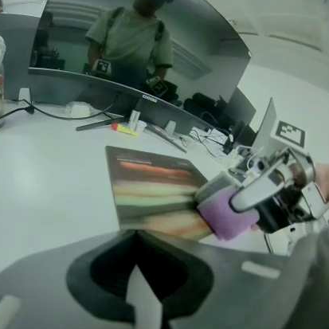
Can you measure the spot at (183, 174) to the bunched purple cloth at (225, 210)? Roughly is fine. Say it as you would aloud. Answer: Thirteen centimetres
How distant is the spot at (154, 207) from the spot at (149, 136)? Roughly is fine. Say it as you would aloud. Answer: Twenty-eight centimetres
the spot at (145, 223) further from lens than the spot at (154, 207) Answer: No
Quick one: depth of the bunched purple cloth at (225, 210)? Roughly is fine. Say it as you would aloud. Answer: Fifteen centimetres
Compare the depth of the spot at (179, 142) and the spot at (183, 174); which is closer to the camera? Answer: The spot at (183, 174)
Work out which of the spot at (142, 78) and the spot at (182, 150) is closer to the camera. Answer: The spot at (142, 78)
